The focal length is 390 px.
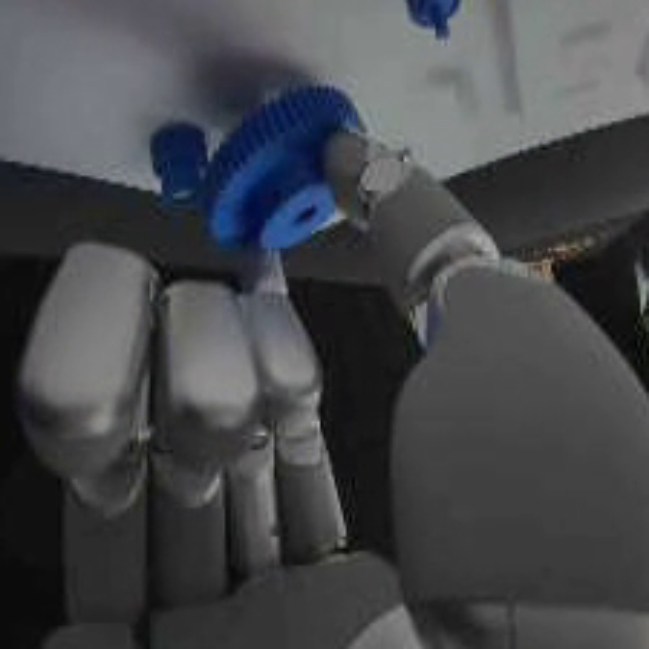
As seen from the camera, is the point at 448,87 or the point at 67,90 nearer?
the point at 67,90

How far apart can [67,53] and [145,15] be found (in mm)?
25

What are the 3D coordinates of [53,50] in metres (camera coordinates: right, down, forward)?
(-0.074, -0.059, 0.081)

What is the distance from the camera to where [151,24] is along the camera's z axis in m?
0.087

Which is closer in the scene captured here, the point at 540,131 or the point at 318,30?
the point at 318,30

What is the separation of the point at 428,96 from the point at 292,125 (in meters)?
0.074

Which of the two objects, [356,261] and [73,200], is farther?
[356,261]

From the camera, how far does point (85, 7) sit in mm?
73

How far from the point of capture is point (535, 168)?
0.259 meters

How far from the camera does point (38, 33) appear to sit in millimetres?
74

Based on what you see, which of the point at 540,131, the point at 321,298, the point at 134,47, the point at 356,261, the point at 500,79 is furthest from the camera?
the point at 321,298

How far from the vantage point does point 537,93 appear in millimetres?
142

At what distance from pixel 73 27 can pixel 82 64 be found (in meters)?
0.013

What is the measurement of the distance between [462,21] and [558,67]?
50 millimetres

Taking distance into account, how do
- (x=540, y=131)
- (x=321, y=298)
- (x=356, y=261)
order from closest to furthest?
(x=540, y=131) < (x=356, y=261) < (x=321, y=298)

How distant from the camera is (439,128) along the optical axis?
0.175 meters

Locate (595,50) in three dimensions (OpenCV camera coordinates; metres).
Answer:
(0.101, -0.084, 0.111)

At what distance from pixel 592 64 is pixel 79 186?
22.5 cm

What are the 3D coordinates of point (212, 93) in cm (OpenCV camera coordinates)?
(-3.9, -6.3, 12.2)

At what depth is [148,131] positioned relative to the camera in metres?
0.131

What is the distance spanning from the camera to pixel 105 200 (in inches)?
7.02

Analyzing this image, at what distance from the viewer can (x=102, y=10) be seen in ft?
0.251

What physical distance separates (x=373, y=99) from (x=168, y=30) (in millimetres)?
83
